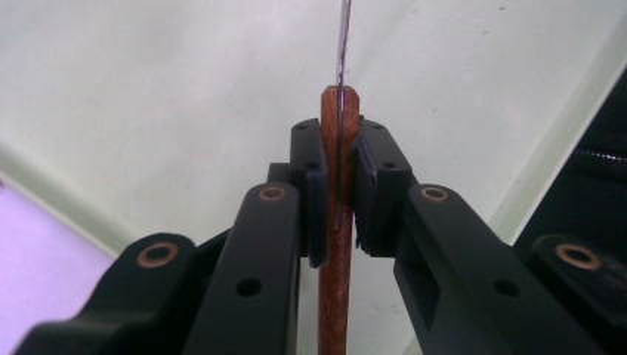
Pick the farther one: the surface at <540, 188> or the brown wooden handle @ <337, 222>.
the surface at <540, 188>
Can you tell how far the surface at <475, 173> is from the camera (cm)?
Roughly 17 cm.
Work out how far the surface at <587, 61> is from the camera's viewpoint. Answer in cm.
I'd say 19 cm.
